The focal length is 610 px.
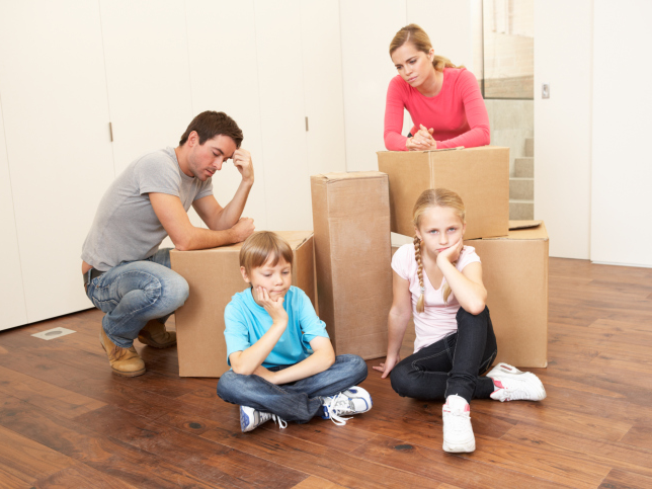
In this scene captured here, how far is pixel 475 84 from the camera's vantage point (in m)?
2.40

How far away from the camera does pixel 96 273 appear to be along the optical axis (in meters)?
2.26

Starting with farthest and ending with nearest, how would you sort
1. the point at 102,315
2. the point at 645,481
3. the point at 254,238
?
the point at 102,315 > the point at 254,238 > the point at 645,481

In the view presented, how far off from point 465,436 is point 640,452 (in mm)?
420

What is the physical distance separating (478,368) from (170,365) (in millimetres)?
1185

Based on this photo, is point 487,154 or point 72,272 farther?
point 72,272

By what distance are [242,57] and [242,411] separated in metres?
2.82

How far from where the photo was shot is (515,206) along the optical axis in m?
3.98

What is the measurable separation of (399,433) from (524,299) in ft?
2.21

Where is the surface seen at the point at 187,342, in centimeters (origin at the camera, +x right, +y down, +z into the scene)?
(-48, 34, 214)

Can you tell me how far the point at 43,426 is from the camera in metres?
1.82

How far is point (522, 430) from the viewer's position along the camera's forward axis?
5.30 ft

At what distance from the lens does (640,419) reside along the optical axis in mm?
1634

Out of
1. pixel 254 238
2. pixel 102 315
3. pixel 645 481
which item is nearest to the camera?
pixel 645 481

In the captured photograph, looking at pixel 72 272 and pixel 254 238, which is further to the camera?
pixel 72 272

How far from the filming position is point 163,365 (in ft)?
7.62

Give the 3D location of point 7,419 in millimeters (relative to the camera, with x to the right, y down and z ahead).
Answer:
(-965, 531, 1880)

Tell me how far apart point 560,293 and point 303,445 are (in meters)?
1.79

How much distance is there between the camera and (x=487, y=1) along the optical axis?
385 centimetres

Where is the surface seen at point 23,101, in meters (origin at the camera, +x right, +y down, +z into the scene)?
(-1.40, -0.66, 2.88)

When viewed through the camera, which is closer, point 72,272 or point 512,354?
point 512,354

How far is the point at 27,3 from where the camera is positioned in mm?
2859

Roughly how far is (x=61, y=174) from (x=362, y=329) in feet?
5.81
